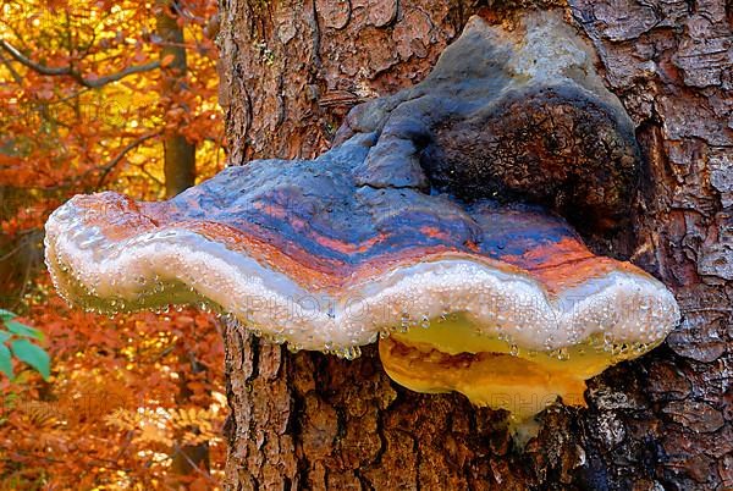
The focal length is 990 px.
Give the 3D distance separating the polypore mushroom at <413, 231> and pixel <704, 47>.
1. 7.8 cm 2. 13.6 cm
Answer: 2.
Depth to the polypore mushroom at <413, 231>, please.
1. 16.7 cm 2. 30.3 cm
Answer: 2.
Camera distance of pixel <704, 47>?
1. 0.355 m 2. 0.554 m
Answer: 1.
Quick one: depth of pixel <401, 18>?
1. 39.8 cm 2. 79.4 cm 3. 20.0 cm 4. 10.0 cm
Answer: 1.
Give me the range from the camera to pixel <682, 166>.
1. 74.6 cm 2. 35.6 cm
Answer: 2.
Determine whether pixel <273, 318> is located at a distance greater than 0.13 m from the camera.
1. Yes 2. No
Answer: 1.
